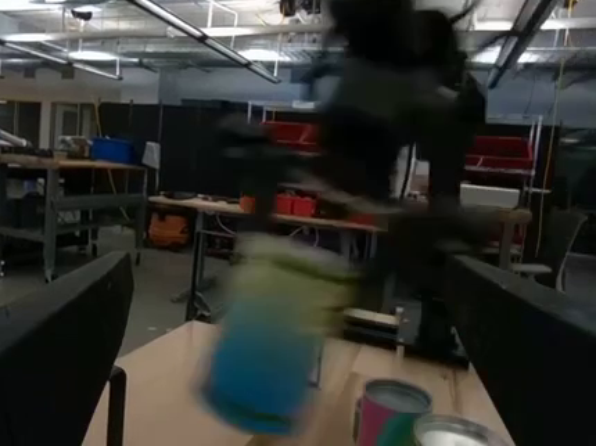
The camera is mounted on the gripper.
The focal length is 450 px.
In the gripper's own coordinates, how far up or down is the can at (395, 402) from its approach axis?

In the tool frame, the up-or-down offset from the tool line to the can at (395, 402) is 0.259 meters down.

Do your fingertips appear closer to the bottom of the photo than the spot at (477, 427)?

No.

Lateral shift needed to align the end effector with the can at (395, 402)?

With respect to the gripper tips, the lateral displacement of the can at (395, 402) is 0.116 meters to the right.

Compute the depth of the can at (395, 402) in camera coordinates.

In this image, the depth of the can at (395, 402) is roughly 0.411 meters.

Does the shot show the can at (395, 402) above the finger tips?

No.

